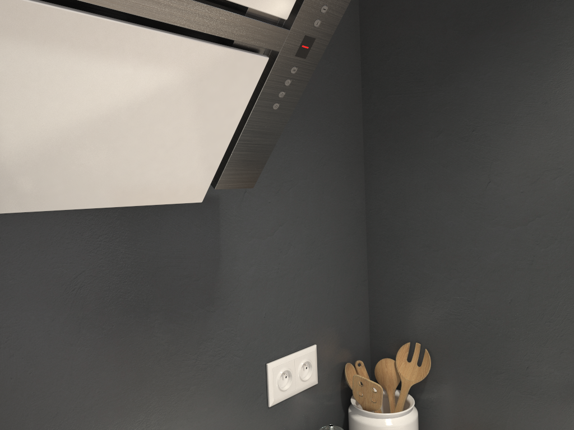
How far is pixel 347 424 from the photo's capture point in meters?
1.14

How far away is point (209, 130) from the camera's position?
657 mm

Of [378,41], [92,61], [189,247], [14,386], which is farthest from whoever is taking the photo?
[378,41]

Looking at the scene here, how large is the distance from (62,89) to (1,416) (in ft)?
1.35

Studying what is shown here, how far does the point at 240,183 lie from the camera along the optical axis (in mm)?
776

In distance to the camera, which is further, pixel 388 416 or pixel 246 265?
pixel 388 416

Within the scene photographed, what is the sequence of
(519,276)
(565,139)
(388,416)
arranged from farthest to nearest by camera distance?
(388,416)
(519,276)
(565,139)

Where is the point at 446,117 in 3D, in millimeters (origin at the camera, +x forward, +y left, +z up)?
(1043, -335, 204)

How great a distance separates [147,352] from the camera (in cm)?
76

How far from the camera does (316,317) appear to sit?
3.47ft

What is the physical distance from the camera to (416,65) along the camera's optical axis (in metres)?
1.08

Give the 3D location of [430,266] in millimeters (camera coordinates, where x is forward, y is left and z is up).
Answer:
(1090, -314, -114)

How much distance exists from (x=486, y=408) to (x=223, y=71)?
86cm

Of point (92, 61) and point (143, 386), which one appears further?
point (143, 386)

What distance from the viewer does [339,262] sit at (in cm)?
112

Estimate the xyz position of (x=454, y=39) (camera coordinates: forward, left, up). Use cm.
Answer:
(102, -34, 36)

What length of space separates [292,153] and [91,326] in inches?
19.9

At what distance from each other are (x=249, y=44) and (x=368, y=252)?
0.69 metres

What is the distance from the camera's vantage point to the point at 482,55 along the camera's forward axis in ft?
3.23

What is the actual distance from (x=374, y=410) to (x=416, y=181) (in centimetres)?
50

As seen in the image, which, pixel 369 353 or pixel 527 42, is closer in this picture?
pixel 527 42

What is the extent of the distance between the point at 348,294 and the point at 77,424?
0.64 metres

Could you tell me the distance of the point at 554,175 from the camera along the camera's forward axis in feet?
2.99
